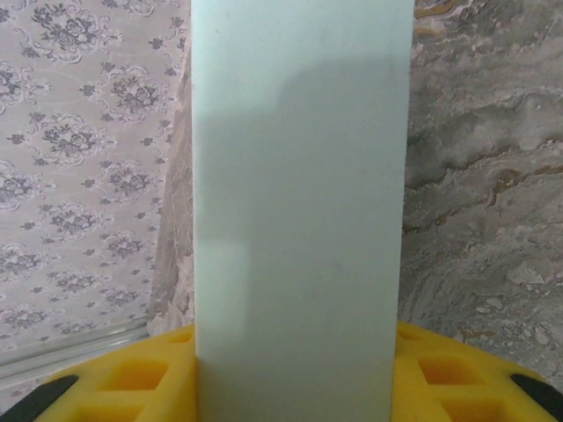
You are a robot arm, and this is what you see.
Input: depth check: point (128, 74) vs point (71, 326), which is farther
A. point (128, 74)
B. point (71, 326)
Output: B.
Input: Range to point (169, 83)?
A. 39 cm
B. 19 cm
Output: A.
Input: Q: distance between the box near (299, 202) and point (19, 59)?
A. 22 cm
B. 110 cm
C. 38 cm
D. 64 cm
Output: C.
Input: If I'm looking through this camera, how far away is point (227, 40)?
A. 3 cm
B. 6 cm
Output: B.
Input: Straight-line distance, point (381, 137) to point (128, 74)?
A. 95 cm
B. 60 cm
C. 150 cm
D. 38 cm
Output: D.
